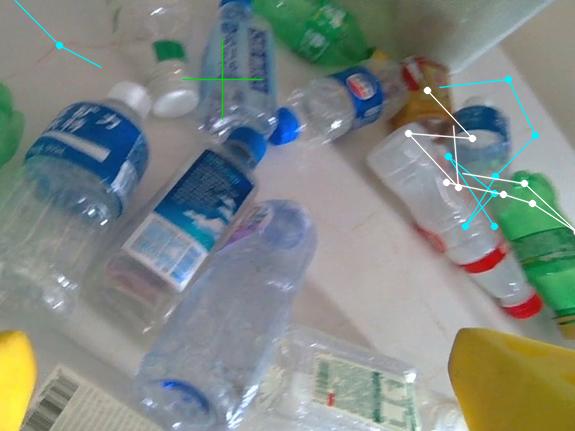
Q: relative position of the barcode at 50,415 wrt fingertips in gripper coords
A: Your fingertips get to the barcode at 50,415 if you move the hand 7.7 centimetres to the left, 8.2 centimetres down and 4.4 centimetres forward.
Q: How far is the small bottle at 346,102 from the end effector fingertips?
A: From the end effector fingertips to the small bottle at 346,102 it is 30.6 centimetres.
